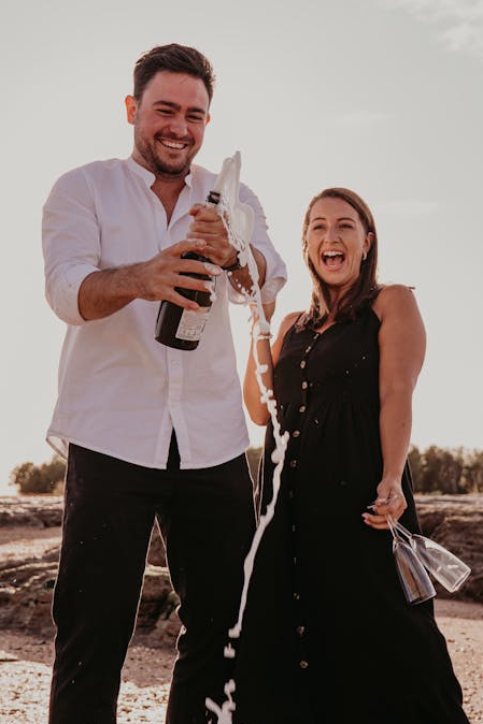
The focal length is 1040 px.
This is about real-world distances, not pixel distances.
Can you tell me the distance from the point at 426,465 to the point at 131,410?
43.9 feet

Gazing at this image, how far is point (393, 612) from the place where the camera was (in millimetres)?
3038

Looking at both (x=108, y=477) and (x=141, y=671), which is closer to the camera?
(x=108, y=477)

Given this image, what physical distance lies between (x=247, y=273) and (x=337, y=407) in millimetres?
515

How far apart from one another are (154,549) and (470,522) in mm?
2895

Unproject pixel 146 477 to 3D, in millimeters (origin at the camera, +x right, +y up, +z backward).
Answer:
(-278, -340, -3031)

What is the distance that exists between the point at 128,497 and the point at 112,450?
0.48 feet

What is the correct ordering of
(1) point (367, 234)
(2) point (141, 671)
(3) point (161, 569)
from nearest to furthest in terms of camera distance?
(1) point (367, 234) → (2) point (141, 671) → (3) point (161, 569)

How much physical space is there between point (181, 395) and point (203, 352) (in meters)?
0.16

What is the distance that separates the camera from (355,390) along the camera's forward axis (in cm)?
325

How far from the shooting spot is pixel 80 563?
2.95 metres

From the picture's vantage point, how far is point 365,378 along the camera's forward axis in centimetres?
325

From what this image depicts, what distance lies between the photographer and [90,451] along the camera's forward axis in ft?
9.90

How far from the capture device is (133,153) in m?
3.30

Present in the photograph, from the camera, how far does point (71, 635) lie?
9.65ft

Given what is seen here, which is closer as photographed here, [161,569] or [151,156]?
[151,156]

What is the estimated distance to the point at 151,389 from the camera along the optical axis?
120 inches

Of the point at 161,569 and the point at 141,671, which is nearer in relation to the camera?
the point at 141,671

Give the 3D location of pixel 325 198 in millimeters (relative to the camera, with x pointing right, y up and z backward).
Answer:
(283, 553, -3514)

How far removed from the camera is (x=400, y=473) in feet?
10.3

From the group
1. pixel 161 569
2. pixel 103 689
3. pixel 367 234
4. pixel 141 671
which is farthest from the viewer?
pixel 161 569

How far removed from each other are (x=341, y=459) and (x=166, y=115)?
1179 mm

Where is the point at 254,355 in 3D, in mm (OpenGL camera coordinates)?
(43, 23, -3478)
